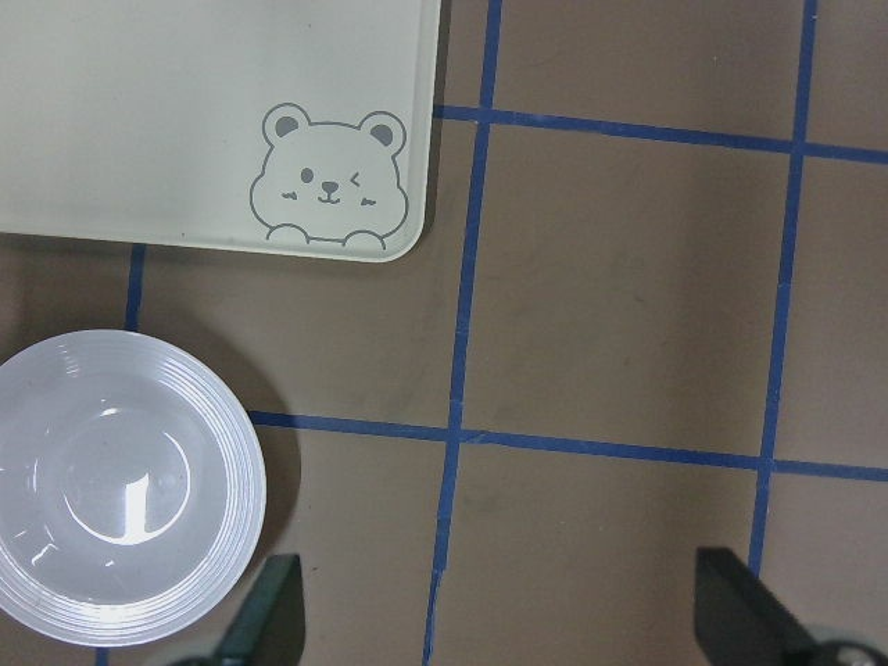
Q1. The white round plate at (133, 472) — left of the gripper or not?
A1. Yes

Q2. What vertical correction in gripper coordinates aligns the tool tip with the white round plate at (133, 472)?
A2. Down: 0.081 m.

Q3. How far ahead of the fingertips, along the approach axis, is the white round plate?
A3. Approx. 0.311 m.

